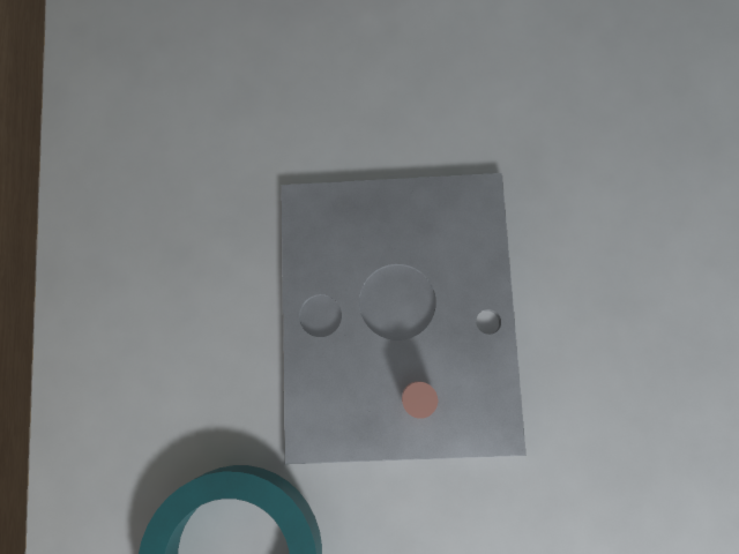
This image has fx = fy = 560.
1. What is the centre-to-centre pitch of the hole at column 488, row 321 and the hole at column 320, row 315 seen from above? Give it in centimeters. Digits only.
10.9
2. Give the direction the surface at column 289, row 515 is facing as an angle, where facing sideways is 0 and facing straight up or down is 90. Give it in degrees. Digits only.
90
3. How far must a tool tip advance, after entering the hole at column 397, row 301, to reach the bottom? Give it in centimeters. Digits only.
0.5
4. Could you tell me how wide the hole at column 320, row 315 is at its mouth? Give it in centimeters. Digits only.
2.8
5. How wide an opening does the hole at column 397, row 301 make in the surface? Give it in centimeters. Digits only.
5.0
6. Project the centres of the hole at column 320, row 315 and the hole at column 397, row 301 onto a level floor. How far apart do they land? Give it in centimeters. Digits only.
5.1
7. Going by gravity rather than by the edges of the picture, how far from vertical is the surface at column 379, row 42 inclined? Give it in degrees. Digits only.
90
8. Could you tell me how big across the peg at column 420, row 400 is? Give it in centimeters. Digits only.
2.1
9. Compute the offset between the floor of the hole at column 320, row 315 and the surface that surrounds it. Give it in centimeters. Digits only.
0.5
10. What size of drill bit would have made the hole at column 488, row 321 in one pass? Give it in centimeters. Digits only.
1.6
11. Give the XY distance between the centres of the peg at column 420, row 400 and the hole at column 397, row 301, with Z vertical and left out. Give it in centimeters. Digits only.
6.3
